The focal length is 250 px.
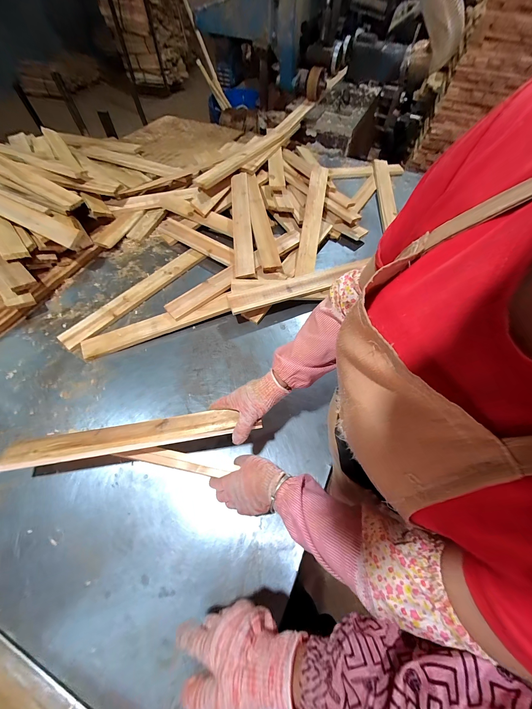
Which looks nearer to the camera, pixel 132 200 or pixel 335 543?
pixel 335 543

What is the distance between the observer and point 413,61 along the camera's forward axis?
3.501 ft

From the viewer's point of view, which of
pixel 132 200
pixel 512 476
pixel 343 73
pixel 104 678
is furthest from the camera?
pixel 343 73

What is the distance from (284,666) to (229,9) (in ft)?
4.86

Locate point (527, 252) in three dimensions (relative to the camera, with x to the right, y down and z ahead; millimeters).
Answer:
(164, -64, 156)

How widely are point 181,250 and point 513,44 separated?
4.893 feet

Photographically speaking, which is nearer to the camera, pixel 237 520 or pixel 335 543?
pixel 335 543

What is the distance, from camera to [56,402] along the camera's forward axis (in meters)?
0.59

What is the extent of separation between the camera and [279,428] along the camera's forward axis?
0.58 m

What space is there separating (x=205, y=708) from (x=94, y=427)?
0.49 meters

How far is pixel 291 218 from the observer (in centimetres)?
87.8

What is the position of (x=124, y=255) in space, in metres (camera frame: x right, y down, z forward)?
(-0.474, -0.332, 0.837)

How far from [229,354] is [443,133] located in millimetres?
1620

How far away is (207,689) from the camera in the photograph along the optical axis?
0.851 ft

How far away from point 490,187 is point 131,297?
2.580 feet

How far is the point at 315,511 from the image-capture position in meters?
0.35

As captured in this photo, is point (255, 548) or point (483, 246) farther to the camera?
point (255, 548)

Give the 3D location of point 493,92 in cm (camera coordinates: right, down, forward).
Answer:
(97.7, -112.5, 107.5)

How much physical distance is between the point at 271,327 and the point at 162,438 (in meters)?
0.40

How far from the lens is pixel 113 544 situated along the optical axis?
1.494ft

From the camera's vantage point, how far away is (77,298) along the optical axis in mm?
743

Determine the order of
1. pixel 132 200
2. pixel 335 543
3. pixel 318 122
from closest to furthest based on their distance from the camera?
pixel 335 543 → pixel 132 200 → pixel 318 122

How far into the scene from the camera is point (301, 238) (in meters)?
0.78
